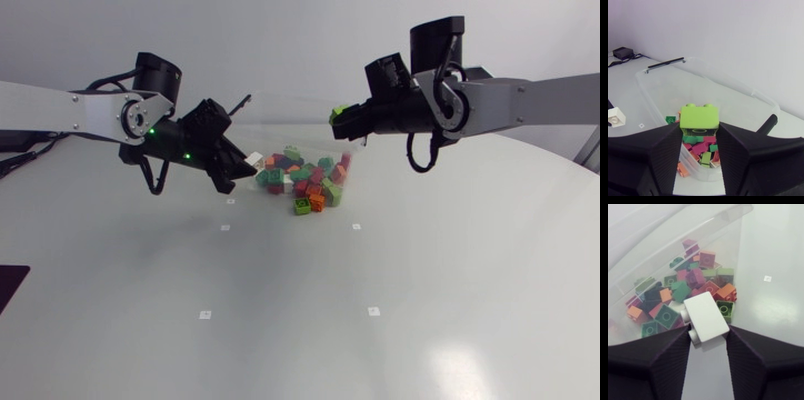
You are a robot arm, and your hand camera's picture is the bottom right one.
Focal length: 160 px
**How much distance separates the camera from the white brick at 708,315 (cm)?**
about 9.6 cm

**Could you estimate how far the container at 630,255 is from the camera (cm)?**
about 28.2 cm

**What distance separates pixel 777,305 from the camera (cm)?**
about 28.2 cm

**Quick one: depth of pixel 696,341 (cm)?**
about 9.5 cm

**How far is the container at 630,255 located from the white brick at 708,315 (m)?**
about 0.260 m

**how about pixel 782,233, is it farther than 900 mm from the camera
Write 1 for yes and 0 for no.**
0

